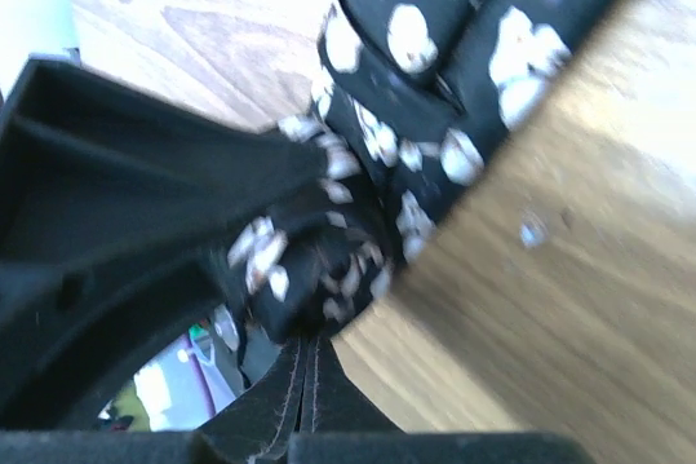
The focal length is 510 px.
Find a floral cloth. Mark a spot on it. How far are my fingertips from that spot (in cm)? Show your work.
Where the fingertips would meet: pixel (310, 346), depth ≈ 14.9 cm
Floral cloth: pixel (440, 57), depth ≈ 10.6 cm
Forward = object depth − fingertip depth = 10.6 − 14.9 = -4.3 cm
Right of the fingertips ≈ 2.9 cm
Down from the fingertips ≈ -6.6 cm
Distance = √(forward² + right² + down²) = √((-4.3)² + 2.9² + (-6.6)²) = 8.4 cm
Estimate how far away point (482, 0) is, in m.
0.099
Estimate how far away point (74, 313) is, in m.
0.109
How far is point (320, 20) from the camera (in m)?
0.155
